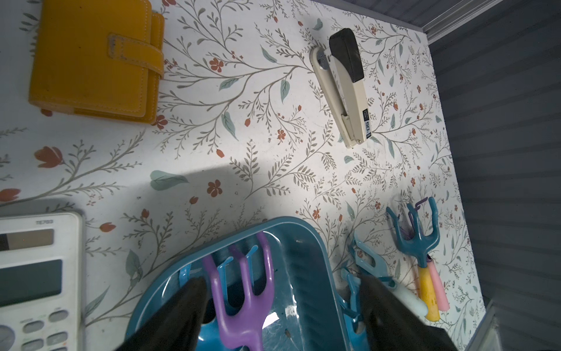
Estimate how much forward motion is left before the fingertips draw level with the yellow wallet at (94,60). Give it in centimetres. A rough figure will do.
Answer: Estimated 11 cm.
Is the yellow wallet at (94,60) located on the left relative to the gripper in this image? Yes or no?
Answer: Yes.
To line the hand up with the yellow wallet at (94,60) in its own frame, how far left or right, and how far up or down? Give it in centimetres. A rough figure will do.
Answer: You'd move 15 cm to the left and 9 cm up.
